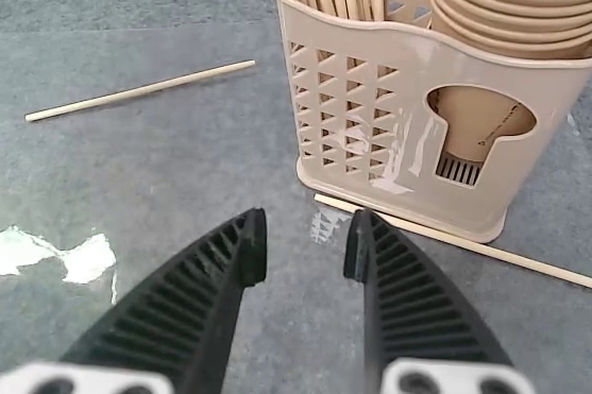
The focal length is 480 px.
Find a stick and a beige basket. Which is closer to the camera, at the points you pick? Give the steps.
Stick: pixel (179, 81), depth ~ 40.5 cm
Beige basket: pixel (362, 78), depth ~ 23.3 cm
Compare the depths: 23.3 < 40.5
Closer to the camera: beige basket
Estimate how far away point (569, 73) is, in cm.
18.5
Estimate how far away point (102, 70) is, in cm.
42.0
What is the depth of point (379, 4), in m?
0.262
